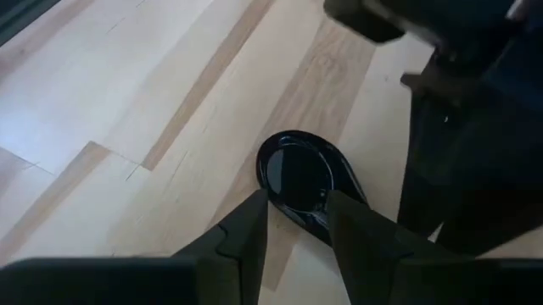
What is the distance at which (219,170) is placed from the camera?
0.540ft

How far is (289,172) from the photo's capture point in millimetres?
157

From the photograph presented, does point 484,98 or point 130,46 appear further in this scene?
point 130,46

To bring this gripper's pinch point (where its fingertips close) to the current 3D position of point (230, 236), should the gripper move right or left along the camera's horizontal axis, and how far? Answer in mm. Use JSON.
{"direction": "left", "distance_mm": 21}

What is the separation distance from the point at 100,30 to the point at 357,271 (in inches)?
9.35

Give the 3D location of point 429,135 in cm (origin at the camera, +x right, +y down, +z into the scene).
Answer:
(6.7, -0.8, 11.8)

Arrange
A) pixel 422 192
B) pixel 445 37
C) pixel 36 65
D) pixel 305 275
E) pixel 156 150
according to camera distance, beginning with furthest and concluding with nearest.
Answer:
pixel 36 65, pixel 156 150, pixel 305 275, pixel 422 192, pixel 445 37

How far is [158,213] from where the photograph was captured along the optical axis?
0.497ft

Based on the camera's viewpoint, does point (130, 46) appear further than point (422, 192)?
Yes

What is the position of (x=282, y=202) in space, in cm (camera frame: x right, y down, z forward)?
(0.6, 2.7, 15.0)

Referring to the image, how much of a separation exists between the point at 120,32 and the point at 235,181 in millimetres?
151

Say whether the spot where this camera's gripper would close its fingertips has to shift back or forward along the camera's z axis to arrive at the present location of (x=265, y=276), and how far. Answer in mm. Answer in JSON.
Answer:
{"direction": "forward", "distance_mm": 32}

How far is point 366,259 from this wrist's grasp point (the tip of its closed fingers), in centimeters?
4.1

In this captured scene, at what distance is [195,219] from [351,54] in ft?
0.54

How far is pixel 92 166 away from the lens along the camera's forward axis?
161 millimetres

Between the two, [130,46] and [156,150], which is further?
[130,46]

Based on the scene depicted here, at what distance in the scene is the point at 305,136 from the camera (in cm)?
16.7

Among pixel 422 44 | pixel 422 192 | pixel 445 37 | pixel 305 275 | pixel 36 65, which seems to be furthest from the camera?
pixel 422 44

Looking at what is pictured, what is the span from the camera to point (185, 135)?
17.3 cm

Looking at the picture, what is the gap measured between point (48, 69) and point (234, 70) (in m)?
0.13

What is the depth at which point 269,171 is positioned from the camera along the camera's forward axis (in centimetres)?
15.6

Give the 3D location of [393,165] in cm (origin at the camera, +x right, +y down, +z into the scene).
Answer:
(7.6, 0.7, 17.3)

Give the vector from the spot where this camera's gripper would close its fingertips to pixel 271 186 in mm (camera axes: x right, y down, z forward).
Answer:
(-11, 0, 44)

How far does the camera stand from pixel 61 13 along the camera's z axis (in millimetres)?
212

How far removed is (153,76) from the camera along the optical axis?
19.2cm

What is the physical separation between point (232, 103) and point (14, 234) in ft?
0.45

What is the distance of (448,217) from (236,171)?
0.11 metres
